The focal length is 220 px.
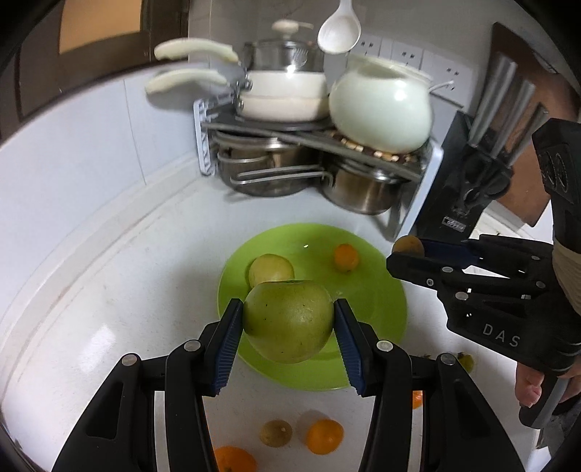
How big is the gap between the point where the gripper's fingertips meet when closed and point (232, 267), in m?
0.144

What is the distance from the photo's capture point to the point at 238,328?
0.334ft

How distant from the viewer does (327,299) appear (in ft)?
0.368

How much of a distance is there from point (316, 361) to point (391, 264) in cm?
12.2

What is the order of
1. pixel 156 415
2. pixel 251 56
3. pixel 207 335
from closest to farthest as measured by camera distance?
pixel 207 335, pixel 156 415, pixel 251 56

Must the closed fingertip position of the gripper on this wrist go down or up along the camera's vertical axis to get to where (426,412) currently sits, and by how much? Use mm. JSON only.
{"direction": "down", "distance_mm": 22}

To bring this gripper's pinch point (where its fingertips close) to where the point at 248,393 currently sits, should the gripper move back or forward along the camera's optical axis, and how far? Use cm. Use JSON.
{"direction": "forward", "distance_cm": 4.8}

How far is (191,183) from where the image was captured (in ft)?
1.364

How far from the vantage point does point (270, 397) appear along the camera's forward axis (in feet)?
0.583

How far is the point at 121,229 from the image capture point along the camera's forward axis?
0.979 feet

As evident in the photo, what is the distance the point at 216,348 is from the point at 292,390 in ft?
0.499

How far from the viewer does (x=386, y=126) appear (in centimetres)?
22.5

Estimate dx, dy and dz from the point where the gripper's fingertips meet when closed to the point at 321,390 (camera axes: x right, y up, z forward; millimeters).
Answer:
(30, -94, 39)

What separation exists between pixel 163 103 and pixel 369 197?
38.9cm

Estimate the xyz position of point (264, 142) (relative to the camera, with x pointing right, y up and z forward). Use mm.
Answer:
(-34, 153, 303)

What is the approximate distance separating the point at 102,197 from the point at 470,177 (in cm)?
53.5

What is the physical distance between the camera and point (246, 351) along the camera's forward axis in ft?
0.628

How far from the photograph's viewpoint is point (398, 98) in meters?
0.196

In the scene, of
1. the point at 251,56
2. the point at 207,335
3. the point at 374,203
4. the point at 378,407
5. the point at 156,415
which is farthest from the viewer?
the point at 374,203

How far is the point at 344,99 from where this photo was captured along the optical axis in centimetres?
23.1

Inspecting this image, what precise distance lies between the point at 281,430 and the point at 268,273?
152 mm

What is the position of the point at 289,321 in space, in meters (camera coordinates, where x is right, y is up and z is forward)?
(0.001, -0.034, 0.098)

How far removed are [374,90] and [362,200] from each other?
0.625 feet

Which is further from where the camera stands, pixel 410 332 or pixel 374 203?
pixel 374 203

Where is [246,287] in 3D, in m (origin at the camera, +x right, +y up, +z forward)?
(-0.047, -0.046, 0.248)

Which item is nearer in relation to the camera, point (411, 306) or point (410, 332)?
point (410, 332)
